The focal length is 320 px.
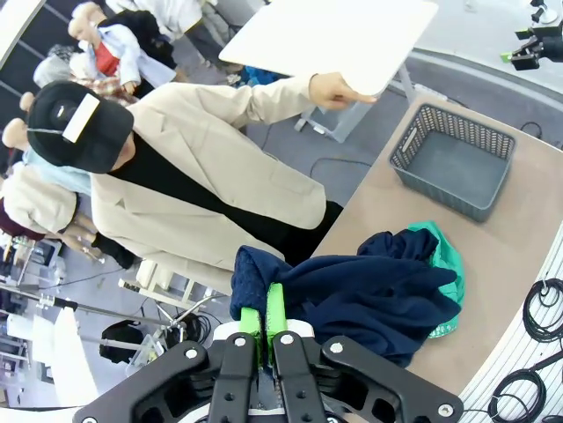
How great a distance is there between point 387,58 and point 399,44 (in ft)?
0.299

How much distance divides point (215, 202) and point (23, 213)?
2.436 metres

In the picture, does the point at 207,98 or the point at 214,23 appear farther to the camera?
the point at 214,23

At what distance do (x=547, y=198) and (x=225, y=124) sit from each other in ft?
2.879

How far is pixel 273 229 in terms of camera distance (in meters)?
0.918

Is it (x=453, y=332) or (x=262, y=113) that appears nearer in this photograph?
(x=453, y=332)

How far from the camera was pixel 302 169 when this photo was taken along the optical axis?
2.290 meters

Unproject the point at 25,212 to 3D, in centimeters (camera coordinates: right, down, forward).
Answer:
(-217.9, 0.5, 210.2)

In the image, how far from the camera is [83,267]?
12.451 feet

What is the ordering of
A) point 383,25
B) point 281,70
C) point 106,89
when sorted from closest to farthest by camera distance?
point 383,25
point 281,70
point 106,89

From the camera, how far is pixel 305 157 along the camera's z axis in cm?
231.1

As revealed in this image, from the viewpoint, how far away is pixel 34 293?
141.4 cm

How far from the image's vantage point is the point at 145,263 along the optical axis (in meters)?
2.240

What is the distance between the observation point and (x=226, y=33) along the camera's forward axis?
10.597 ft

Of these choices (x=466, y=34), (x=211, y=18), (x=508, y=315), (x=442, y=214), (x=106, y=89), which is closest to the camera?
(x=508, y=315)

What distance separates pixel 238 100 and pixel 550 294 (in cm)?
103.6

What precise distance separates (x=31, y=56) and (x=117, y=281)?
152.94 inches

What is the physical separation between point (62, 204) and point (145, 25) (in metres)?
1.665

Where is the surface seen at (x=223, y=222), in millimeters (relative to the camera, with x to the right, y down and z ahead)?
(-144, 25, 780)

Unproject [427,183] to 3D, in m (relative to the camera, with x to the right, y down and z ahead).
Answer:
(0.365, -0.071, 0.741)

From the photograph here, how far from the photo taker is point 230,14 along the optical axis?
340.7 centimetres

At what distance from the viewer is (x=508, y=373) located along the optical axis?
0.649 metres

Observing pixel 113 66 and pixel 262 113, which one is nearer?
pixel 262 113
